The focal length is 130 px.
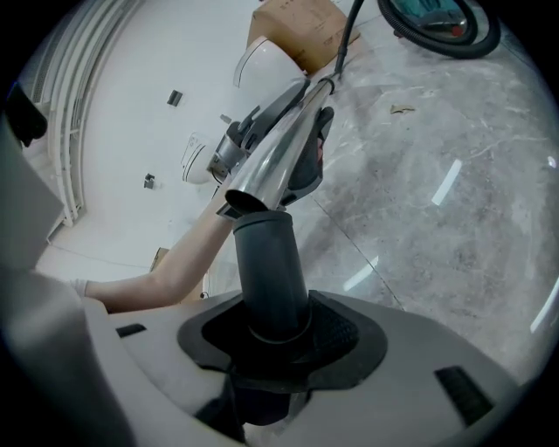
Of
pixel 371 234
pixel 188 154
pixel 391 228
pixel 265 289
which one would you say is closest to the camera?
pixel 265 289

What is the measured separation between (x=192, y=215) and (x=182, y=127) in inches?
51.52

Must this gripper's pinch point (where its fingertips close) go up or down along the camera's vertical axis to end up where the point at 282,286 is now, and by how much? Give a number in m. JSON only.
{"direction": "up", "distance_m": 0.018}

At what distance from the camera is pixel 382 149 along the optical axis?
199 millimetres

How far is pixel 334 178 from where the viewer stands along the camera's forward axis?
275 millimetres

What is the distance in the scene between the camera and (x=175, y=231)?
1.49 meters

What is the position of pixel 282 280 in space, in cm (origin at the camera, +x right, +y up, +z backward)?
(0.1, -3.2, -7.1)

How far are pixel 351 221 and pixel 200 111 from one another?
1.91 m

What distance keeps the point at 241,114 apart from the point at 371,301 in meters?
1.94

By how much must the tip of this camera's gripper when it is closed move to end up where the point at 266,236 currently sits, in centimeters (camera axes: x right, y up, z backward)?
(-0.1, 4.7, 3.4)

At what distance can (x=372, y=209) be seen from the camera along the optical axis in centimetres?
19.4

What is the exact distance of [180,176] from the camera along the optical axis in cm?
150.6

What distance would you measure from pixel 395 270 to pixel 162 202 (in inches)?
97.86

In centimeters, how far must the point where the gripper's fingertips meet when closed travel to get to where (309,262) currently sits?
17.4

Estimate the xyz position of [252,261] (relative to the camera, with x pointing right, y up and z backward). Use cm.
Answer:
(-1.6, -2.1, -7.3)

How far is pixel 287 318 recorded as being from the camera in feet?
0.23

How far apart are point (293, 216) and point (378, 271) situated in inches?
9.42

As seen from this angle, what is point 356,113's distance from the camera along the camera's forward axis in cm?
26.8

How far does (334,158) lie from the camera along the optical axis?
292mm

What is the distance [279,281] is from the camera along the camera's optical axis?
0.07 metres

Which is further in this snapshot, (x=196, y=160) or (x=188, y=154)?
(x=188, y=154)

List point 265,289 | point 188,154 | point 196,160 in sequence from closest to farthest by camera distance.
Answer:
1. point 265,289
2. point 196,160
3. point 188,154

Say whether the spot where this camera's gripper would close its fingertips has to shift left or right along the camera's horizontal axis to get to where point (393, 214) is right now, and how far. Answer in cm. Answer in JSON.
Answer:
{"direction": "right", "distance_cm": 17.6}

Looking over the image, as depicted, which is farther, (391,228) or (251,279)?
(391,228)

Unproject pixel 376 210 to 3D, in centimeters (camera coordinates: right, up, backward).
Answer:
(15.4, 2.2, -18.8)

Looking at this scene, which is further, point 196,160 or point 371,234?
point 196,160

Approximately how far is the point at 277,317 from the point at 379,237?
18.8 cm
